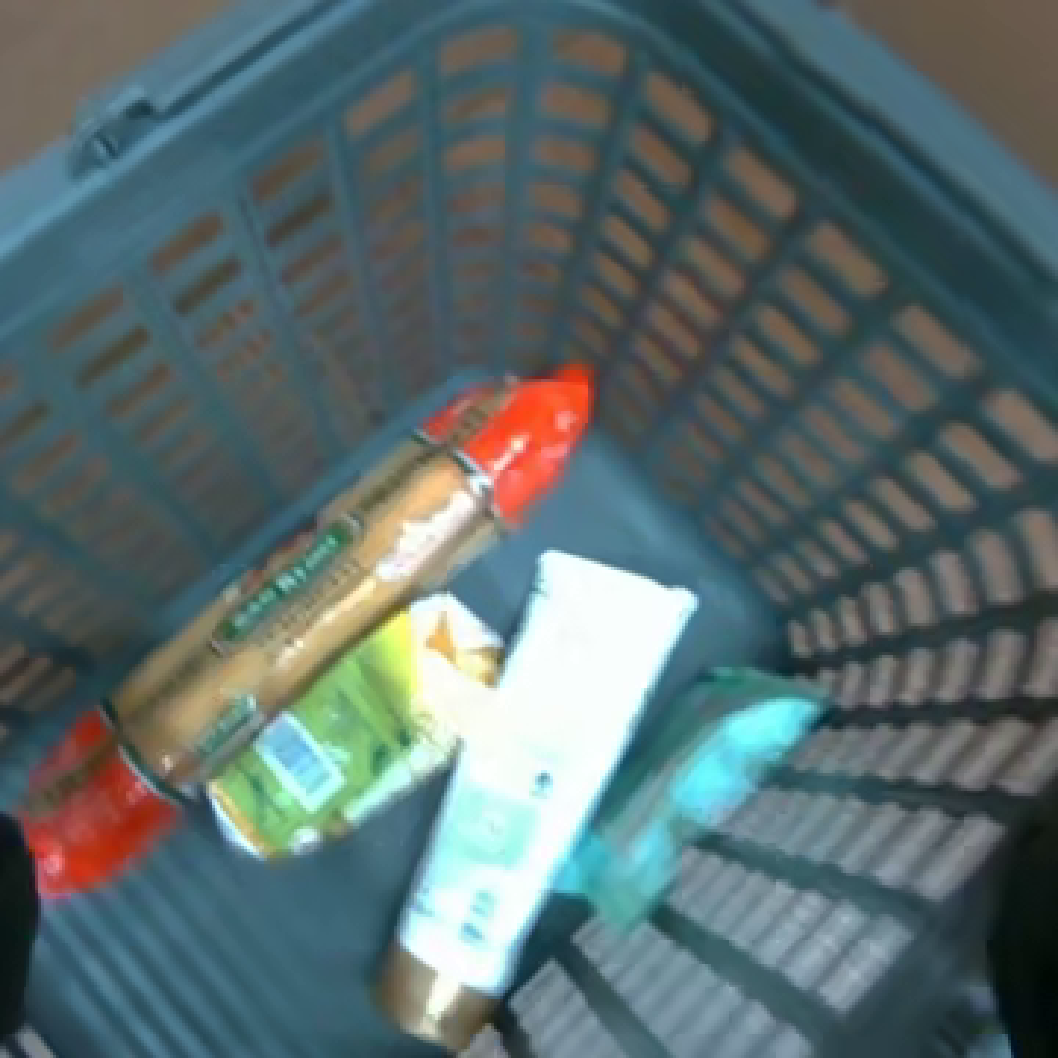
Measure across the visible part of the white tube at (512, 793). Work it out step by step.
Physical size ≈ 5.9 cm
Endpoints: (456, 766), (582, 828)
Size in pixels = √((582 − 456)² + (828 − 766)²) = 140 px
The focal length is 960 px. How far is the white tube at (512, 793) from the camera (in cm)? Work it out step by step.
Distance = focal length × physical size ÷ size in pixels = 960 × 5.9 ÷ 140 = 40.5 cm
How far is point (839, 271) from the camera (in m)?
0.282
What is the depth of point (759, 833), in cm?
34.9
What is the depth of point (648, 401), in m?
0.417
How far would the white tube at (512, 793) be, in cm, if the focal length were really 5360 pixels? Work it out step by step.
Distance = focal length × physical size ÷ size in pixels = 5360 × 5.9 ÷ 140 = 225.9 cm
